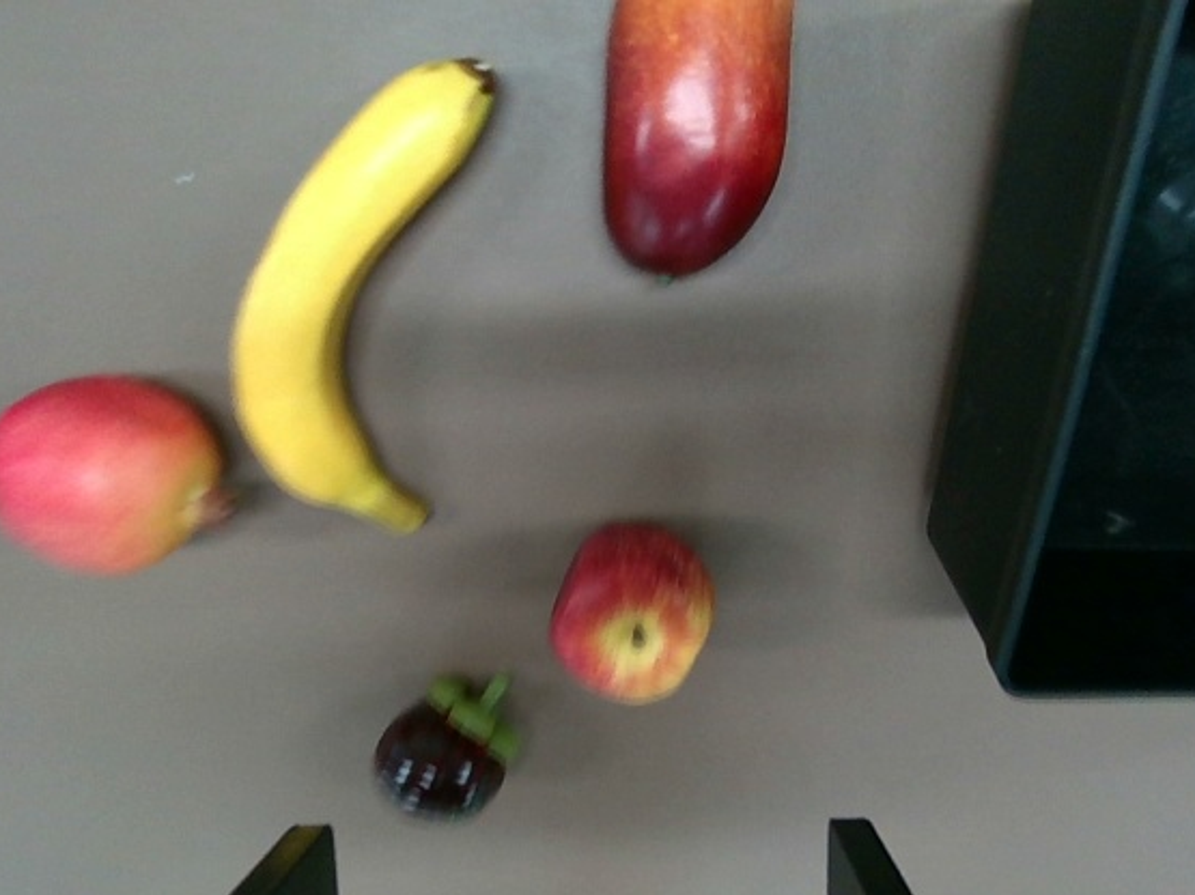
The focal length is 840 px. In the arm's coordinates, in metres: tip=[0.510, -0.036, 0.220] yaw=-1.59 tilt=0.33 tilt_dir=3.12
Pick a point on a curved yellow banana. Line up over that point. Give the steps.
Curved yellow banana: pixel (410, 138)
Spot straight below the gripper: (615, 455)
Gap right in the picture ≈ -0.068 m
Gap up in the picture ≈ 0.131 m
Picture right, in the arm's axes = (cos(yaw), sin(yaw)) = (cos(-1.59), sin(-1.59)) = (-0.019, -1.000)
Picture up, in the arm's axes = (-sin(yaw), cos(yaw)) = (1.000, -0.019)
Move = gap right * picture right + gap up * picture up = -0.068 * (-0.019, -1.000) + 0.131 * (1.000, -0.019) = (0.132, 0.066) m
Target = tip + move = (0.510, -0.036) + (0.132, 0.066) = (0.642, 0.030) m
Length of the move = sqrt(0.132^2 + 0.066^2) = 0.148 m
Lined up already (within 0.02 m)? 0.148 >= 0.02, so no
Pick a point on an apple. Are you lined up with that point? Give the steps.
Apple: pixel (636, 601)
Spot straight below the gripper: (615, 455)
Gap right in the picture ≈ 0.009 m
Gap up in the picture ≈ -0.042 m
Picture right, in the arm's axes = (cos(yaw), sin(yaw)) = (cos(-1.59), sin(-1.59)) = (-0.019, -1.000)
Picture up, in the arm's axes = (-sin(yaw), cos(yaw)) = (1.000, -0.019)
Move = gap right * picture right + gap up * picture up = 0.009 * (-0.019, -1.000) + (-0.042) * (1.000, -0.019) = (-0.042, -0.008) m
Target = tip + move = (0.510, -0.036) + (-0.042, -0.008) = (0.468, -0.044) m
Length of the move = sqrt((-0.042)^2 + (-0.008)^2) = 0.043 m
Lined up (within 0.02 m)? 0.043 >= 0.02, so no
